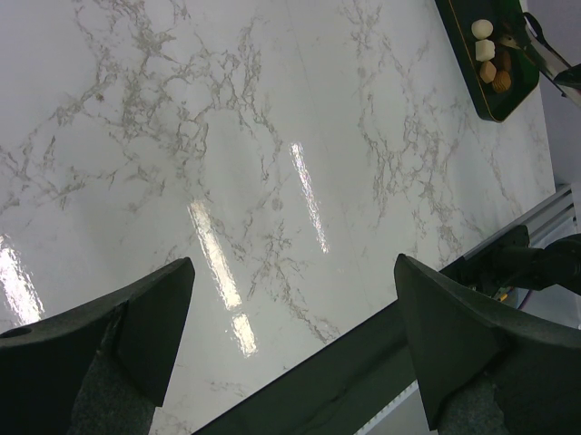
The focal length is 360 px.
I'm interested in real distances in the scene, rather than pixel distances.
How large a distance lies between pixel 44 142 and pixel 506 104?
621mm

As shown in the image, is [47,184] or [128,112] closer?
[47,184]

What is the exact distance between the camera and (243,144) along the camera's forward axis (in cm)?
34.1

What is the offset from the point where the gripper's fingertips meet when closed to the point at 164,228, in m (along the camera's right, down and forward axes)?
(-0.110, -0.010, 0.154)

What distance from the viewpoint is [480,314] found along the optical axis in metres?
0.08

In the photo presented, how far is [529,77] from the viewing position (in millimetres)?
595

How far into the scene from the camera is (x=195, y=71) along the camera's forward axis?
0.32 metres

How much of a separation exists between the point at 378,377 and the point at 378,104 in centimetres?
33.3

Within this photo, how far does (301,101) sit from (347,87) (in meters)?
0.07

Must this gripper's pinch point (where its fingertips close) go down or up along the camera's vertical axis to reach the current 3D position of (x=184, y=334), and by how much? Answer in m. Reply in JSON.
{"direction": "down", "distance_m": 0.084}

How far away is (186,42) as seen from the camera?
311 mm

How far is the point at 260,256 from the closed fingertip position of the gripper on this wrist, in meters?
0.21

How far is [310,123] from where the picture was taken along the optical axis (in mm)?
381

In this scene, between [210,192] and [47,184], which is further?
[210,192]

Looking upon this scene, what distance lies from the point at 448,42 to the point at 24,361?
0.59 meters

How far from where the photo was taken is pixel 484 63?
21.08 inches

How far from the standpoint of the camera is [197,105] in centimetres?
31.7

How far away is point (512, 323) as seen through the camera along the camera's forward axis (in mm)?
77

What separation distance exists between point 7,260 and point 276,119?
251 mm

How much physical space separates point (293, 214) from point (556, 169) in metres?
0.62

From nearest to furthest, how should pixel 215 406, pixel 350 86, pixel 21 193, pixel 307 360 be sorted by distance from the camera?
pixel 21 193, pixel 215 406, pixel 307 360, pixel 350 86

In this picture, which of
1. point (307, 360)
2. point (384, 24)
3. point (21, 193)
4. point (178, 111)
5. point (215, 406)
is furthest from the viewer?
point (384, 24)

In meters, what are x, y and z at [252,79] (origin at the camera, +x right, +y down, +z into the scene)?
(-0.042, -0.136, 0.345)

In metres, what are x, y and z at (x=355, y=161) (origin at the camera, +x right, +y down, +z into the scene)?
(0.069, -0.067, 0.414)

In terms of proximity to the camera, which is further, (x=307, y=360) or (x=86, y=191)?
(x=307, y=360)

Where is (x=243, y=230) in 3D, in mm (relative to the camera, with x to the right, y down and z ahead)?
(-50, 11, 342)

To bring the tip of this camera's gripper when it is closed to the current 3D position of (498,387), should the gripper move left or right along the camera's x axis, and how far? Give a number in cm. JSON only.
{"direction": "right", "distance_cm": 4.4}
